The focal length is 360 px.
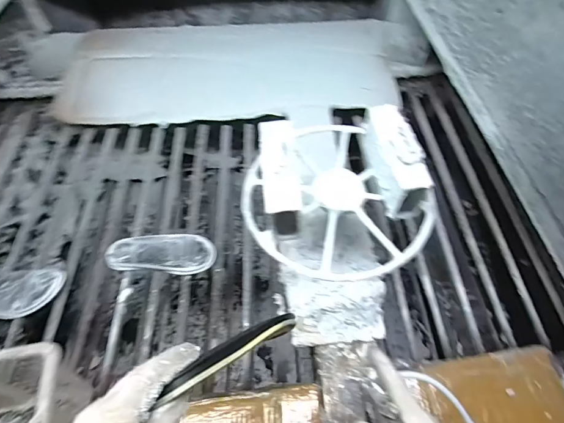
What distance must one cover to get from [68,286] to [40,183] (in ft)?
1.359

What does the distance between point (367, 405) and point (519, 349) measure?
17.54 inches

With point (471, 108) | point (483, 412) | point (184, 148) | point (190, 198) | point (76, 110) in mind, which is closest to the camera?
point (483, 412)

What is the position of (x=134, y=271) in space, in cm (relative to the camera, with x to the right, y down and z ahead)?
(-31.4, 13.0, 81.3)

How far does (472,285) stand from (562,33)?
71.4 centimetres

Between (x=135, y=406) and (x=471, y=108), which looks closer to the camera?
(x=135, y=406)

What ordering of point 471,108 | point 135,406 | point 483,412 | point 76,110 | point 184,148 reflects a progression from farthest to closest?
point 76,110 > point 184,148 > point 471,108 > point 483,412 > point 135,406

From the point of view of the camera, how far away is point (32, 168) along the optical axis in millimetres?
1085

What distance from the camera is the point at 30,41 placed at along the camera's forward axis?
49.87 inches

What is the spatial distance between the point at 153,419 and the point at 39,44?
140.8 centimetres

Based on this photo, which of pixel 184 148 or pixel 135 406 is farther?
pixel 184 148

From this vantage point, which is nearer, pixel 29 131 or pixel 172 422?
pixel 172 422

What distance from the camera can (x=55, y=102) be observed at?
3.758ft

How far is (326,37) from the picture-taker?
48.59 inches

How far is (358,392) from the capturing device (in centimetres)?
38.2

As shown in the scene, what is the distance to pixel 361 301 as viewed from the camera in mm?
623

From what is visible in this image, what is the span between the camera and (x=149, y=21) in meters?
1.594

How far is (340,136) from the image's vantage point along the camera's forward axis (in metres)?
0.592

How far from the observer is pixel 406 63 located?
110.6 centimetres

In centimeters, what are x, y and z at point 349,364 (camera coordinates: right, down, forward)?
(11.5, 25.8, 59.5)

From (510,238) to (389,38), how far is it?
0.766 meters

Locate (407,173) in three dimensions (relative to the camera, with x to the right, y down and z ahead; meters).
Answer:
(0.163, -0.049, 0.448)

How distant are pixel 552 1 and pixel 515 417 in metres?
0.711
